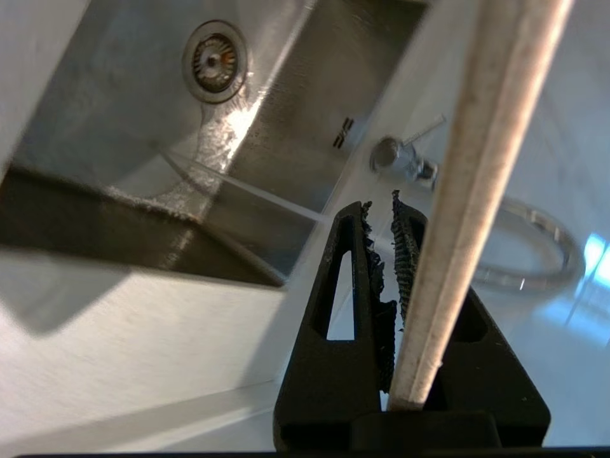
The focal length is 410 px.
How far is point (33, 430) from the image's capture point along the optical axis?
14.38 inches

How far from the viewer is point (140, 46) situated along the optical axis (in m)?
0.532

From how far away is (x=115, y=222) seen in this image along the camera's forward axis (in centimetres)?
50.8

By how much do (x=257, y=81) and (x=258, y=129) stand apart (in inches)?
3.04

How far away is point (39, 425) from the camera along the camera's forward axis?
36.8cm

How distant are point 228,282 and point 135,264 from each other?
0.130 meters

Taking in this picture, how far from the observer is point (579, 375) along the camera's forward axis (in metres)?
0.514

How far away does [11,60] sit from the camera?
23.9 centimetres

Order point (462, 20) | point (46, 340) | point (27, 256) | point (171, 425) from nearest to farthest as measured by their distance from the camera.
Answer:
point (27, 256)
point (46, 340)
point (171, 425)
point (462, 20)

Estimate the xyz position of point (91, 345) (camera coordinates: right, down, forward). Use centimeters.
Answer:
(-19.0, 10.4, 37.8)

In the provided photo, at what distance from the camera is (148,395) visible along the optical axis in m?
0.468

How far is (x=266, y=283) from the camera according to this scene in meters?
0.595

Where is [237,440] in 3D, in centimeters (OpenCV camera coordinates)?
(-8.6, 27.2, 52.8)

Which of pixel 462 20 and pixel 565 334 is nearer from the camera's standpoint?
pixel 565 334

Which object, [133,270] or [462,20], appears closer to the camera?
[133,270]

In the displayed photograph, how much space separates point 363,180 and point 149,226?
322 millimetres

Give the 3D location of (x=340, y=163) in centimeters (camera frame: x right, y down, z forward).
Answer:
(5.6, -10.1, 63.4)

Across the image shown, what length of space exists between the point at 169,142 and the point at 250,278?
0.769 ft

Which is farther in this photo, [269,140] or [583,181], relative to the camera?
[269,140]

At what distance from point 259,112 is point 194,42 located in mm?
154

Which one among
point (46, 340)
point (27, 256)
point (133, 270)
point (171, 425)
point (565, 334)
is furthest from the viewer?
point (565, 334)

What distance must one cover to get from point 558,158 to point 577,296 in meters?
0.205

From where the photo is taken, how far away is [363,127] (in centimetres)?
62.8
